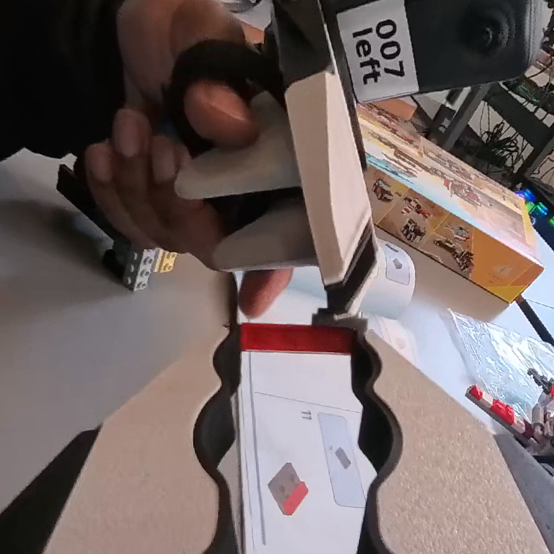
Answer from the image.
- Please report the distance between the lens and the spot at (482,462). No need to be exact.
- Maybe 8 centimetres.
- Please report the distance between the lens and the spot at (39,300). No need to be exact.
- Maybe 25 centimetres.
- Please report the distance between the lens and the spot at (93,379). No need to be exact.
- Maybe 22 centimetres.
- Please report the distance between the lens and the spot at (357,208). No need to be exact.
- Maybe 14 centimetres.
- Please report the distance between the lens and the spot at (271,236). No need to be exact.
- Maybe 19 centimetres.
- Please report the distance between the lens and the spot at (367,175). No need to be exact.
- Maybe 47 centimetres.
